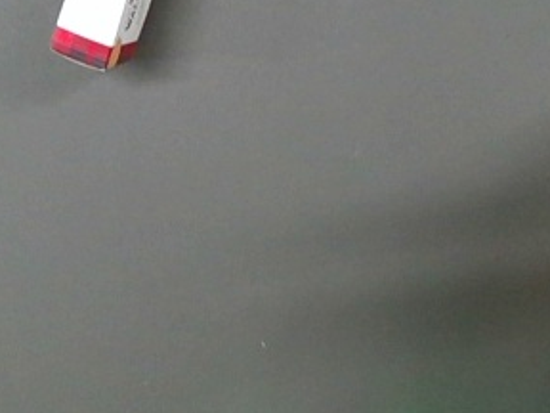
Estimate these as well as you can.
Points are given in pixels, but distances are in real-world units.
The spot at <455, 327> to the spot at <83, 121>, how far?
384 mm
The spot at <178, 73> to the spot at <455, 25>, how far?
232 mm
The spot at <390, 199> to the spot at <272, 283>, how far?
131 mm
